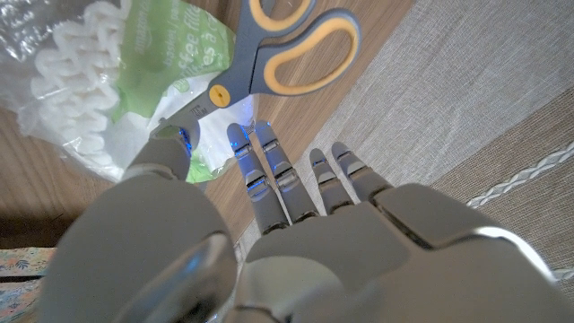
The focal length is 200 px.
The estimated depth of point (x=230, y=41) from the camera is 154 millimetres.
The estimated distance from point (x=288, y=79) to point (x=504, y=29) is 290 millimetres.
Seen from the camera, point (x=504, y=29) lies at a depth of 264 millimetres.
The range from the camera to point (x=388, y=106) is 375 millimetres.
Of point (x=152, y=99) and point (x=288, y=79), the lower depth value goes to point (x=152, y=99).
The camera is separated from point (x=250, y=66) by 143 millimetres.
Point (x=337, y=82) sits 383 millimetres from the camera.
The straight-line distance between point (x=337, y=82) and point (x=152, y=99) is 333 millimetres.
